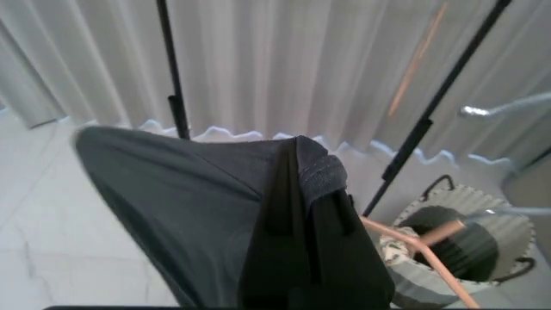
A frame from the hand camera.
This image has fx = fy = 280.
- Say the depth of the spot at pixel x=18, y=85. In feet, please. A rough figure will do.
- About 5 feet from the camera.
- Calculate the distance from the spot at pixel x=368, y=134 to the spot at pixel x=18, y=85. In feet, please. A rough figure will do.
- About 6 feet apart.
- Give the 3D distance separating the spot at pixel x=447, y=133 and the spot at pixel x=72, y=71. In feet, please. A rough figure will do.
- About 7 feet apart.
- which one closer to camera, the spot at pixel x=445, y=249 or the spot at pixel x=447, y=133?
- The spot at pixel x=445, y=249 is closest.
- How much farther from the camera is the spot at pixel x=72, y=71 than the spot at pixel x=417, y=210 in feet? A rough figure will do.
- Close to 1 foot.
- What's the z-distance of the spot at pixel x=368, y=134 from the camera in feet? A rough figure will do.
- It's 5 feet away.
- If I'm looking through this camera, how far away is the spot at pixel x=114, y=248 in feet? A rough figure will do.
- Roughly 4 feet.
